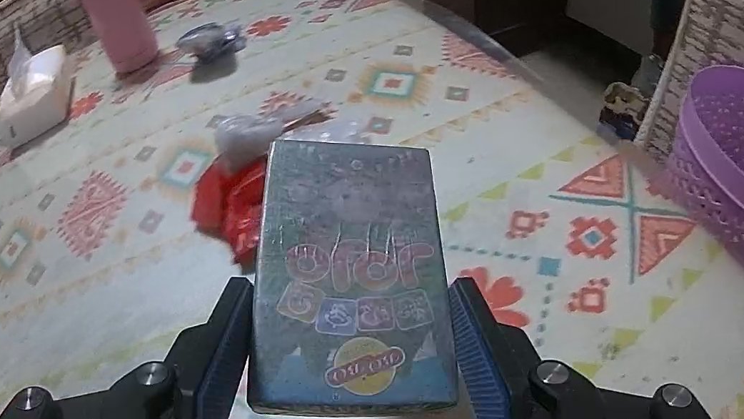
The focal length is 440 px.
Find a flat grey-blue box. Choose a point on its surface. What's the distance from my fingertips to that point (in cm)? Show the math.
Where the fingertips would meet: at (352, 288), depth ≈ 13.1 cm
Flat grey-blue box: at (353, 270), depth ≈ 11.9 cm
Ahead = object depth − fingertip depth = 11.9 − 13.1 = -1.2 cm
Right of the fingertips ≈ 0.0 cm
Down from the fingertips ≈ -0.8 cm
Distance = √(ahead² + right² + down²) = √((-1.2)² + 0.0² + (-0.8)²) = 1.4 cm
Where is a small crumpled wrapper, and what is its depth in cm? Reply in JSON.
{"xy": [210, 41], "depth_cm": 42.9}
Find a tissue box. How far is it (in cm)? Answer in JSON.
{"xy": [35, 95], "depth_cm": 40.8}
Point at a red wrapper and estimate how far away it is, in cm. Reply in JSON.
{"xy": [231, 199], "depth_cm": 27.3}
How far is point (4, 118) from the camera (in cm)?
39.7
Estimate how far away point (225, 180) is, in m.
0.294
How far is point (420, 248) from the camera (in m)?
0.125
